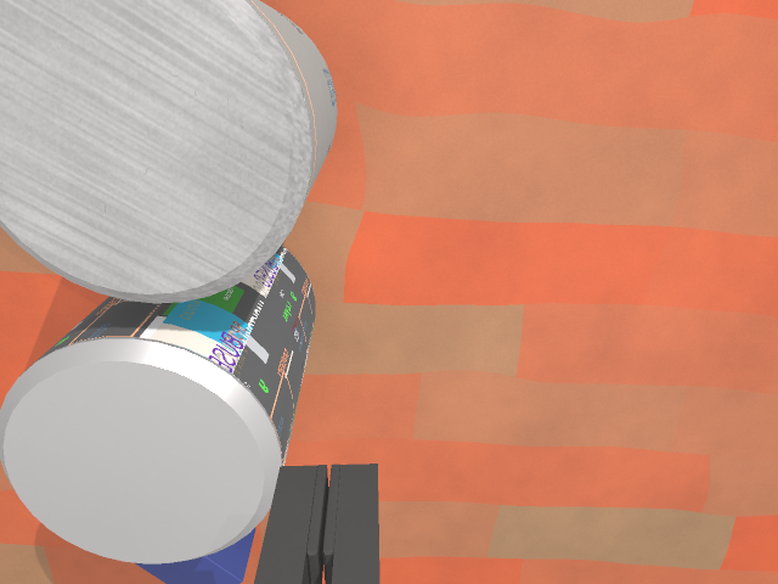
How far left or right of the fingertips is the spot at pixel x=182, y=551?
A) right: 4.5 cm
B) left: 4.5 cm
B
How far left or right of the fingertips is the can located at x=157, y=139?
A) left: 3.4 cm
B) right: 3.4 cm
A
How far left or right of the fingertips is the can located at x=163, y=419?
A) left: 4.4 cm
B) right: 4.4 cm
A
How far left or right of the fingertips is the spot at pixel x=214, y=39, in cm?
left: 2.0 cm
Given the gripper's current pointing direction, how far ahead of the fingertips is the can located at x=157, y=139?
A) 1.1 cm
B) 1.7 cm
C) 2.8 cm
C
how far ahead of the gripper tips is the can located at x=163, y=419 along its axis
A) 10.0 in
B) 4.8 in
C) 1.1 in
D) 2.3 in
C
